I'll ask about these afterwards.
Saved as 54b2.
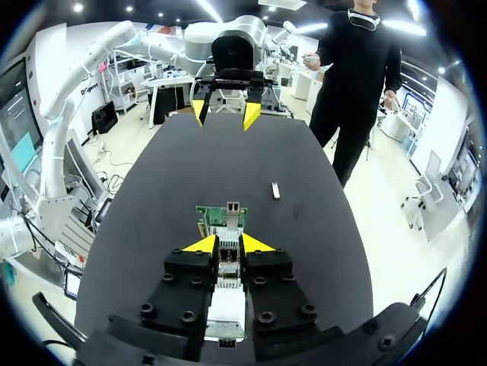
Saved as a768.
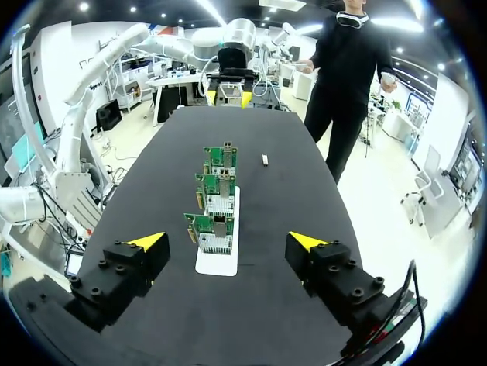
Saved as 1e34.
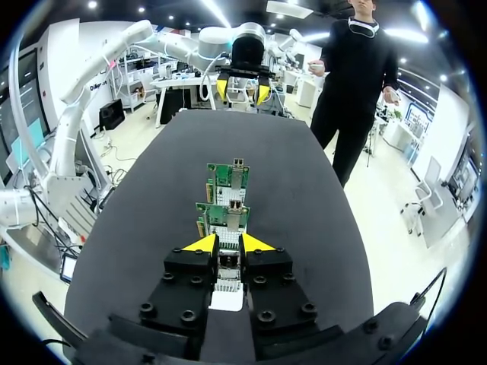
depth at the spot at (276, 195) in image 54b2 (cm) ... 38.9
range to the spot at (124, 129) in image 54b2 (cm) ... 233.8
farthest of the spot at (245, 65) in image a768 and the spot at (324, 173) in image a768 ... spot at (324, 173) in image a768
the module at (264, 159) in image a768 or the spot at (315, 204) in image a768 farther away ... module at (264, 159) in image a768
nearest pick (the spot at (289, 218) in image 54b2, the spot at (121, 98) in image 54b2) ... spot at (289, 218) in image 54b2
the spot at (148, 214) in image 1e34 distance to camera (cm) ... 33.3
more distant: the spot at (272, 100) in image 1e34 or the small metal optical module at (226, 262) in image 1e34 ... spot at (272, 100) in image 1e34
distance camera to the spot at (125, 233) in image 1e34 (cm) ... 28.9
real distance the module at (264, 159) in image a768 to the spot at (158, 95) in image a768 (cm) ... 245.7
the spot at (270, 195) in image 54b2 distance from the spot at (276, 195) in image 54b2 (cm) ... 1.7
